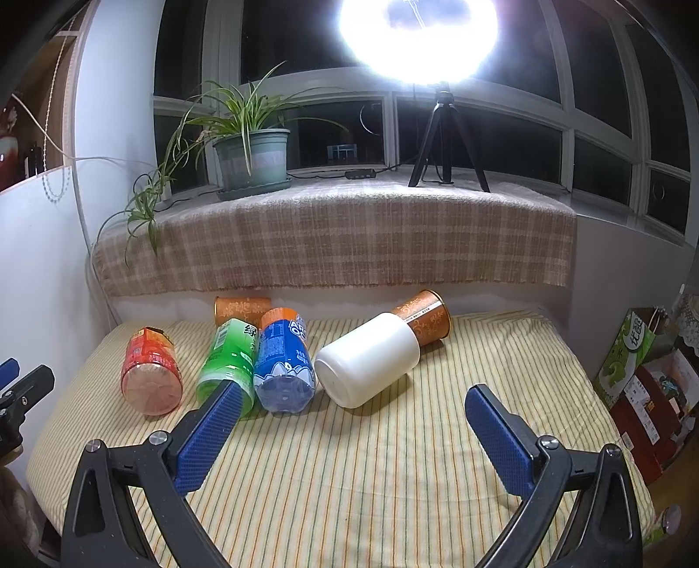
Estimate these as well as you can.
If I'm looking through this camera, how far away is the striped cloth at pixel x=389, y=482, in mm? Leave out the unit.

201

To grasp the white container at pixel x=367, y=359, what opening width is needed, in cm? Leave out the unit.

6.9

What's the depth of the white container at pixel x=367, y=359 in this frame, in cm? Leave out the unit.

25.8

